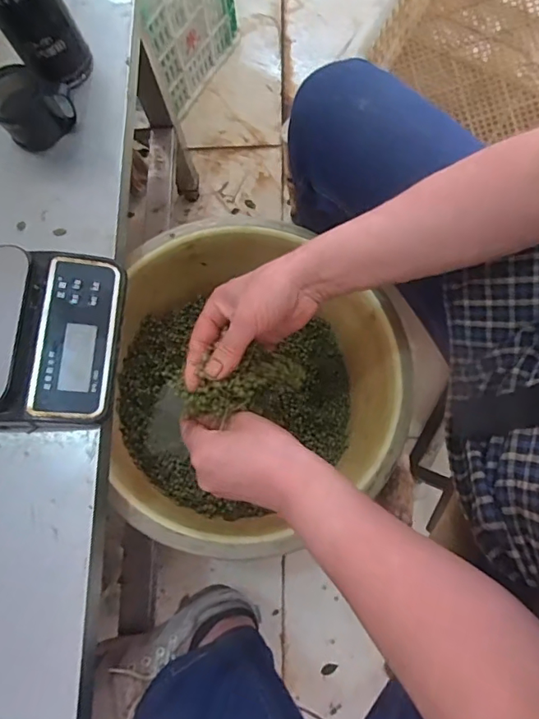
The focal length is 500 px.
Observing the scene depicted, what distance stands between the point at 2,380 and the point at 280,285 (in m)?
0.240

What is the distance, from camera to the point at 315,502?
372 mm

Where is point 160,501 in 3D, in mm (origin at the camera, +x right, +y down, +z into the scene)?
(-118, 154, 563)

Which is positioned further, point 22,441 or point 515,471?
point 22,441

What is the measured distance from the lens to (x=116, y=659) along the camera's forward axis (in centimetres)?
56.1

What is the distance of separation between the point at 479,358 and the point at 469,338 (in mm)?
20

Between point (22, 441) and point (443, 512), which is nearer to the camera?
point (22, 441)

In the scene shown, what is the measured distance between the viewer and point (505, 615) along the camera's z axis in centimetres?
30.7

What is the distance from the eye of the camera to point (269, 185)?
1.029 metres

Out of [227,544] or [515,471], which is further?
[227,544]

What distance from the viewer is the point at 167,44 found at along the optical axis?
3.094ft

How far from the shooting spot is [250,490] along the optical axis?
1.322ft

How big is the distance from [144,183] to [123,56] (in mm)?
469

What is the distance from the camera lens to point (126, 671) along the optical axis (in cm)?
55.0

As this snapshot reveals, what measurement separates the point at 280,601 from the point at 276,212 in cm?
70.9

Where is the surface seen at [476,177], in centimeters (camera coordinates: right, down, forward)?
(15.0, -13.2, 35.4)

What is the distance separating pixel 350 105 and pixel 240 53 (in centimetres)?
88.8

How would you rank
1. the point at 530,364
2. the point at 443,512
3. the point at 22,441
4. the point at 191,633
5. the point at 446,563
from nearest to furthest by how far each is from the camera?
1. the point at 446,563
2. the point at 530,364
3. the point at 22,441
4. the point at 443,512
5. the point at 191,633

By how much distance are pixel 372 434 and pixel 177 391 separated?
273 mm

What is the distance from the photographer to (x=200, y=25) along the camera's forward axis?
3.296 ft

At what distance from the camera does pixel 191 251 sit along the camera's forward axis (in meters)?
0.610

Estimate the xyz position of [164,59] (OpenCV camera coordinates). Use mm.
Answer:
(-203, -584, 963)

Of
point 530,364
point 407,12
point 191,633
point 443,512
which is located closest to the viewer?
point 530,364
